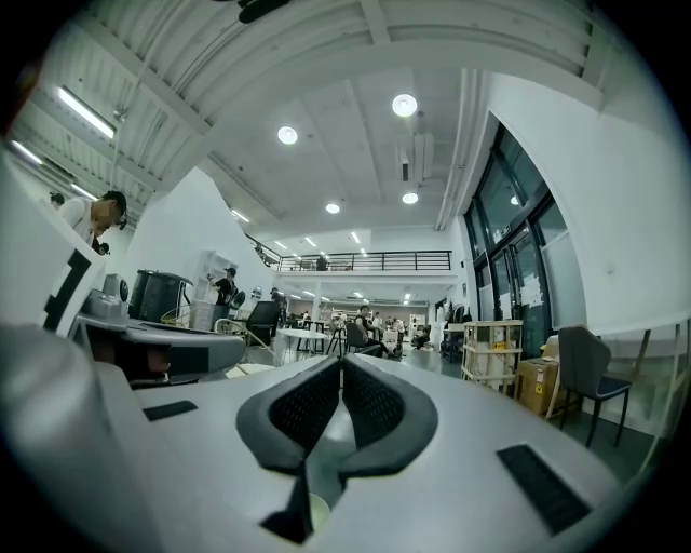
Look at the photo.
pixel <394, 228> rearward offset from pixel <425, 204>:
0.87 meters
extra camera distance pixel <323, 314> compared to pixel <422, 207>:
1.11 meters
true distance pixel <391, 311> to pixel <394, 228>:
3.43 meters
camera range to pixel <400, 127>:
3.16 meters
pixel <448, 202>-to-pixel <391, 311> depth gap:
2.34 meters
